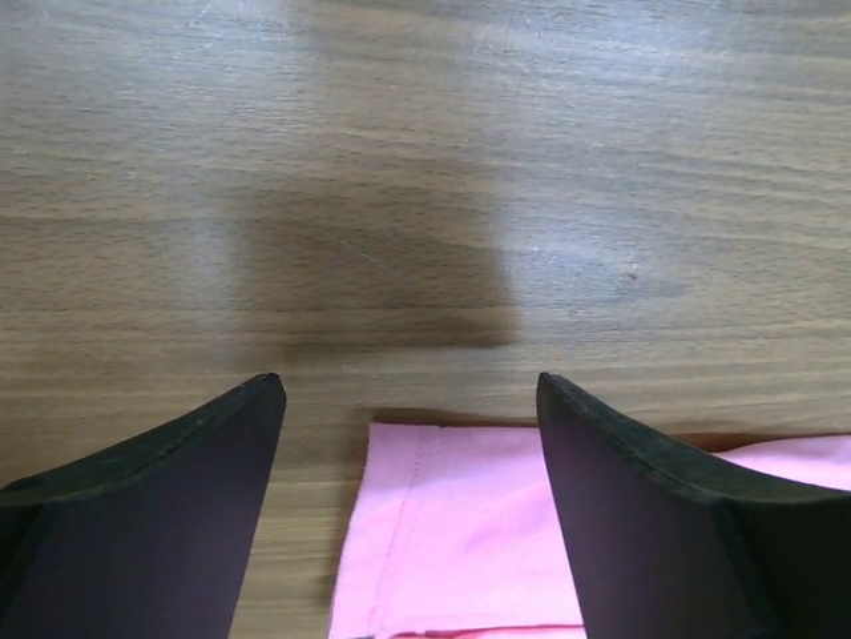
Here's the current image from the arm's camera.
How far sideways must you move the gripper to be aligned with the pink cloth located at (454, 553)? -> Right: 15 millimetres
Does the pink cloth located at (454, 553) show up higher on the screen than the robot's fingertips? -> No
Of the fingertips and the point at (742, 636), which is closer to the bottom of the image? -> The point at (742, 636)
